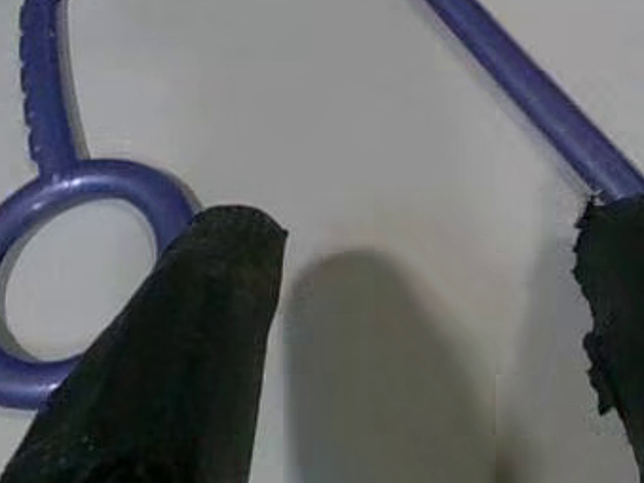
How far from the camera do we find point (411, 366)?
114mm

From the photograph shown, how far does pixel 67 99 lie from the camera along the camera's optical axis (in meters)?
0.158

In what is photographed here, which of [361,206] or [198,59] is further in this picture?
[198,59]

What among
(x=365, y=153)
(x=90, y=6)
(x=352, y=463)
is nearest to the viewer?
(x=352, y=463)

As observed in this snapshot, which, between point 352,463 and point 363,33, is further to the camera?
point 363,33

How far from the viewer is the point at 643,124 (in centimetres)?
12.1

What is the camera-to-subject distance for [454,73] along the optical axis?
0.445 ft

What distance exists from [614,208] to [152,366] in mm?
63

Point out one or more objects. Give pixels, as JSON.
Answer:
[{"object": "ring", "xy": [52, 259]}]

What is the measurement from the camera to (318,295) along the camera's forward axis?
12.3 centimetres

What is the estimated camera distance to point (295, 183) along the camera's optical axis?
0.438ft

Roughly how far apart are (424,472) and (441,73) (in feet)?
0.226

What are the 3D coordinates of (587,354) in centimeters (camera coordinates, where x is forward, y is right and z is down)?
(10.6, 3.7, 1.6)

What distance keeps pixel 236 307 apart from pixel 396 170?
0.053 metres

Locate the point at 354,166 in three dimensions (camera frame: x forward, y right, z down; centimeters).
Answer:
(13.2, 0.6, -1.3)

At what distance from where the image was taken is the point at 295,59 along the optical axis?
14.7cm

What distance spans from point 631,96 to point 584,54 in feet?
0.040

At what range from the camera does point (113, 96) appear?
154 millimetres
